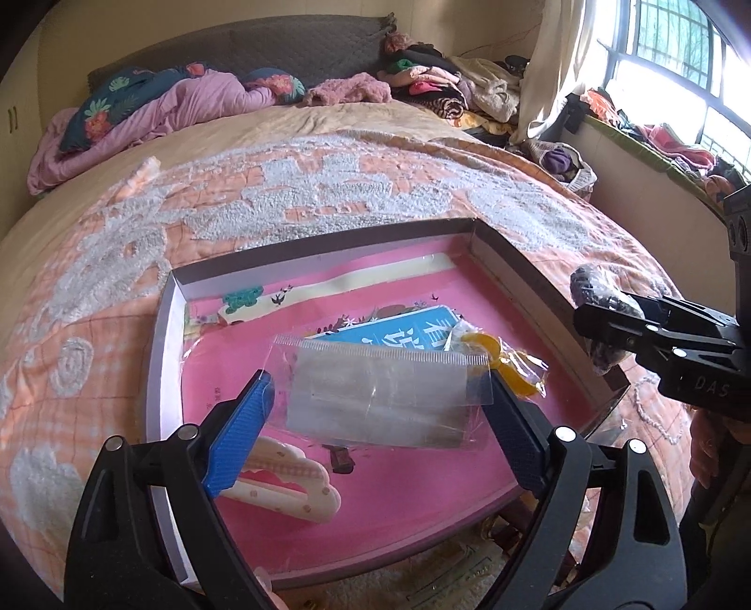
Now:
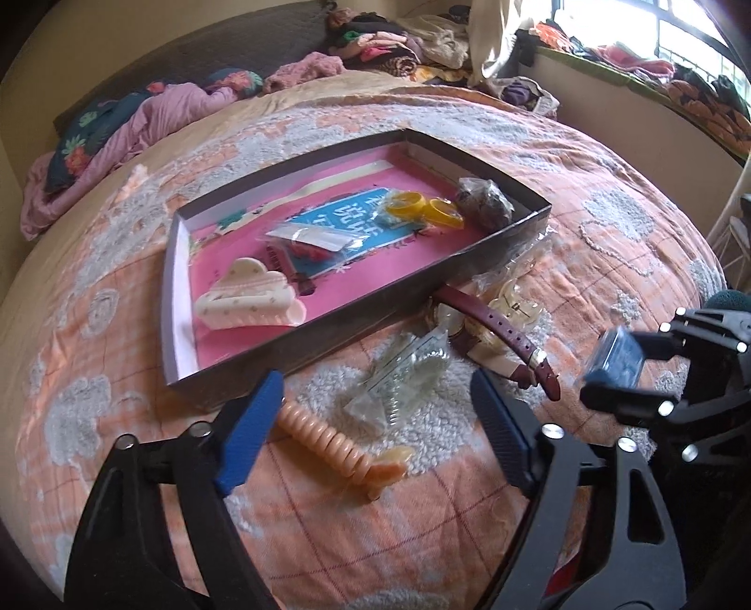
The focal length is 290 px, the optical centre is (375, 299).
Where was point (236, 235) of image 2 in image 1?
[246, 332]
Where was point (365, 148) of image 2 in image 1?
[424, 235]
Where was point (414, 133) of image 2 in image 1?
[483, 225]
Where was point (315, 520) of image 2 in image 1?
out of view
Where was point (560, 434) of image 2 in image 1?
on the gripper
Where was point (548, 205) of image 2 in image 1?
[626, 384]
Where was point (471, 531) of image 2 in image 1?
out of view
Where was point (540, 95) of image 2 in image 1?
[580, 167]
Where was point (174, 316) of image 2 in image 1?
hidden
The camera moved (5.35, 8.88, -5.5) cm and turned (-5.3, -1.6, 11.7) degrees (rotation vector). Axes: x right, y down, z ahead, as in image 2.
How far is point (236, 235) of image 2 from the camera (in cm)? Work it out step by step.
Same point in image 1: (246, 332)
Lens distortion: too large to triangulate
Estimated depth ≈ 26.2 cm
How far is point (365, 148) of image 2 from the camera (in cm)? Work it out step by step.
Same point in image 1: (424, 235)
Lens distortion: too large to triangulate
Estimated depth ≈ 32.2 cm
